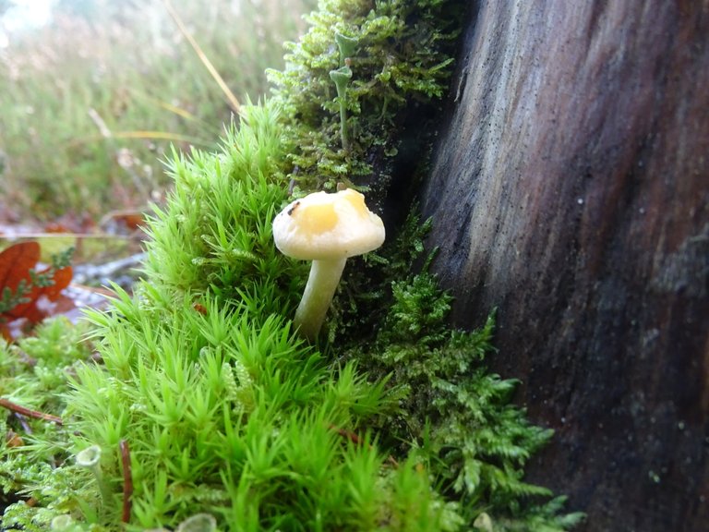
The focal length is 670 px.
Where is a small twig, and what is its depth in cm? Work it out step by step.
Position in the image: (126, 481)
Endpoints: (125, 440), (126, 522)
Size in pixels = √((126 − 125)² + (522 − 440)²) = 82 px
True size ≈ 1.7 cm
Distance from the camera = focal length × true size / size in pixels = 670 × 1.7 / 82 = 13.9 cm
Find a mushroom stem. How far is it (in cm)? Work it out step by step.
Position in the image: (318, 296)
Endpoints: (303, 335), (332, 259)
Size in pixels = √((332 − 303)² + (335 − 259)²) = 81 px
True size ≈ 2.1 cm
Distance from the camera = focal length × true size / size in pixels = 670 × 2.1 / 81 = 17.4 cm
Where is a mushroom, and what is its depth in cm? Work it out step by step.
Position in the image: (325, 246)
Endpoints: (301, 332), (342, 190)
Size in pixels = √((342 − 301)² + (332 − 190)²) = 148 px
True size ≈ 3.4 cm
Distance from the camera = focal length × true size / size in pixels = 670 × 3.4 / 148 = 15.4 cm
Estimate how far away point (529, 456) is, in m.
0.140
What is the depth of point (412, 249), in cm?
18.1
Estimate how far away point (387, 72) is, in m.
0.183
